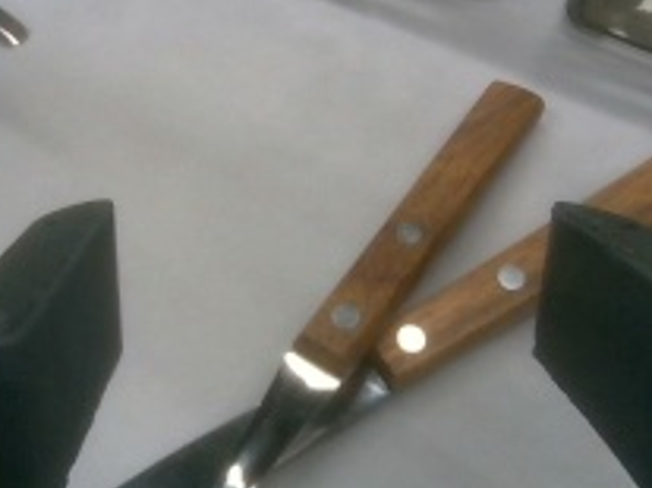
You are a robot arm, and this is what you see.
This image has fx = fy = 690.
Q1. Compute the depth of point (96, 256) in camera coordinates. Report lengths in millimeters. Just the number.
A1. 85

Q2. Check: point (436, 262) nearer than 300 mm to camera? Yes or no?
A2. Yes.

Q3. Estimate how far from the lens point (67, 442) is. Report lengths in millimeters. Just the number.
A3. 78

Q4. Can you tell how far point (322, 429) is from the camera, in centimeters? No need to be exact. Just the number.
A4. 15

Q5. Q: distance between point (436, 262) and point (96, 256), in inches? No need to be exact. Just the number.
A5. 4

